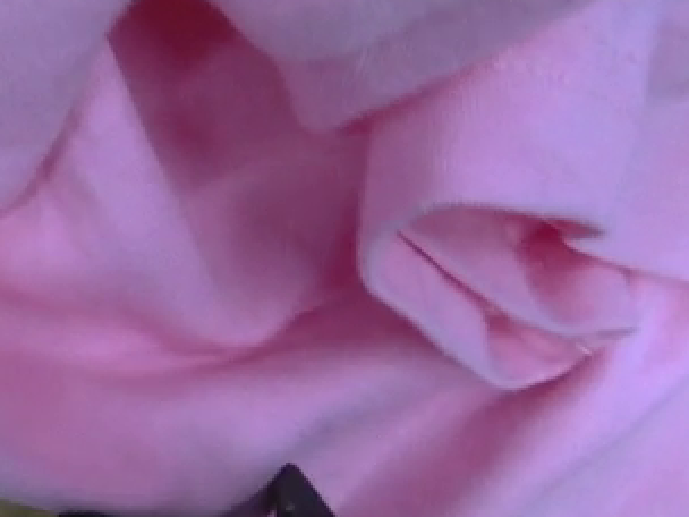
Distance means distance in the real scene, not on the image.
The direct distance between the spot at (592, 343) and the spot at (329, 314) works out to 0.045 m.
The camera is separated from the spot at (311, 413) by 0.140 m.
Straight-line distance, the spot at (254, 441) to the spot at (474, 304): 0.042 m.
Taking depth into account, the spot at (311, 413) and the spot at (379, 332) are 0.018 m apart.
The z-distance from the camera to the spot at (379, 332) is 0.147 m.
From the viewpoint of this photo, the spot at (329, 314) is 0.146 m away.
The range from the camera to the spot at (685, 175) is 0.155 m.
